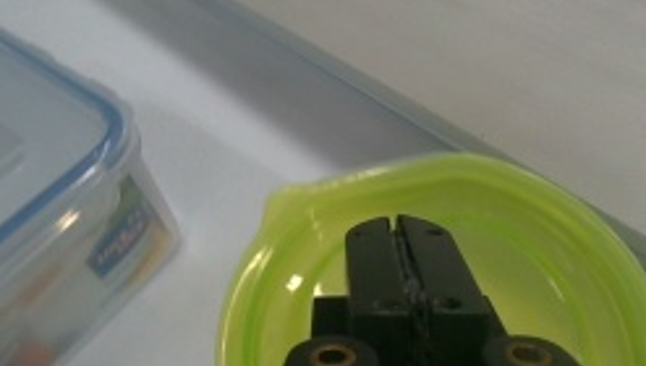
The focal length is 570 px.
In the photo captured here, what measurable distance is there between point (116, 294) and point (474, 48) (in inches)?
7.38

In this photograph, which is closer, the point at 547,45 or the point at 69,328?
the point at 69,328

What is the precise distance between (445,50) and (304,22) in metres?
0.07

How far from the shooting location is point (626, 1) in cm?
27.2

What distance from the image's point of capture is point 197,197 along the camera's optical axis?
0.824 feet

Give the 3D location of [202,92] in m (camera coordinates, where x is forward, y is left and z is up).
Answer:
(0.294, 0.060, 0.045)

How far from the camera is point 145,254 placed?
0.703ft

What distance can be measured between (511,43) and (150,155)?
175 millimetres

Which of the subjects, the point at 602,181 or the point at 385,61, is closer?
the point at 602,181

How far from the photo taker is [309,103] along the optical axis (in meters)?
0.28

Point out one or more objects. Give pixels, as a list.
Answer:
- green bowl (561, 273)

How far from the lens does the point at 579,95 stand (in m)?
0.24

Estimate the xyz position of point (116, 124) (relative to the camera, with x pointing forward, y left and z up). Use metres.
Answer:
(0.183, 0.065, 0.018)

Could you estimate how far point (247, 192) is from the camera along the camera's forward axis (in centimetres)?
24.8

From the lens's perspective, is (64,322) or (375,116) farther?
(375,116)

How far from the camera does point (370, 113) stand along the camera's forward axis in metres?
0.27

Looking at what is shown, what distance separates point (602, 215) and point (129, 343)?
18.0cm

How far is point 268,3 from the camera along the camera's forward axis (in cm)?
30.9
